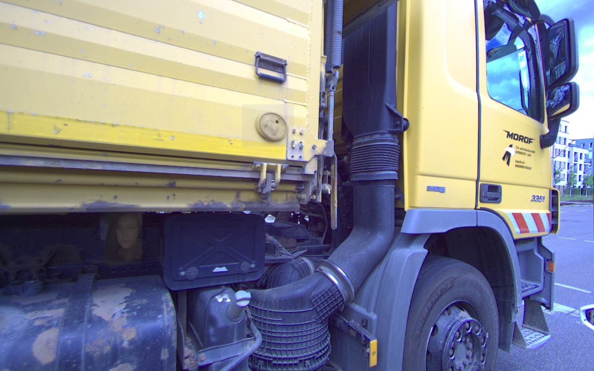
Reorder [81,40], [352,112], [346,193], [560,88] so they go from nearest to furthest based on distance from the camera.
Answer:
1. [81,40]
2. [352,112]
3. [346,193]
4. [560,88]

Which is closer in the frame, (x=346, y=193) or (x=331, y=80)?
(x=331, y=80)

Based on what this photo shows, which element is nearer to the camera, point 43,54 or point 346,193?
point 43,54

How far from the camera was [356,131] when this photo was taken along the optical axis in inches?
73.2

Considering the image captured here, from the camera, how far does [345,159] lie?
1.81 meters

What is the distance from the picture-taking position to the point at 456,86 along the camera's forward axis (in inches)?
63.7

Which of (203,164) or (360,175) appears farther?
(360,175)

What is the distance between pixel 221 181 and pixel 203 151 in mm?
302

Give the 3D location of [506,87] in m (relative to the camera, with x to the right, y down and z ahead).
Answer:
(1.37, -0.64, 2.01)

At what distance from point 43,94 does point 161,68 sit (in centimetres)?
41

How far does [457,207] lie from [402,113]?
25.4 inches

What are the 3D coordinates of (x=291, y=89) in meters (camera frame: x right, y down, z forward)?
(-0.03, -0.38, 1.22)

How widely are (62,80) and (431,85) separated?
1593 mm

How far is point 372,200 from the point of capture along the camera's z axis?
5.67ft

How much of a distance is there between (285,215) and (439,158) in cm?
188

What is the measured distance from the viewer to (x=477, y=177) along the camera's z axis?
174cm

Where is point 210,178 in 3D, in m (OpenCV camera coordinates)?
(-0.33, -0.03, 1.13)

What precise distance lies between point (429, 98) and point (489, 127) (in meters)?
0.58

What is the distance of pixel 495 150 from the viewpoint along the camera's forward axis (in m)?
2.02

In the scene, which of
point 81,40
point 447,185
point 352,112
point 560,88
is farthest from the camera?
point 560,88

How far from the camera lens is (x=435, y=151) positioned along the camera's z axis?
1.61 metres

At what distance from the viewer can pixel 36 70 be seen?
39.5 inches

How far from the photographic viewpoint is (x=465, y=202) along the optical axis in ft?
6.16
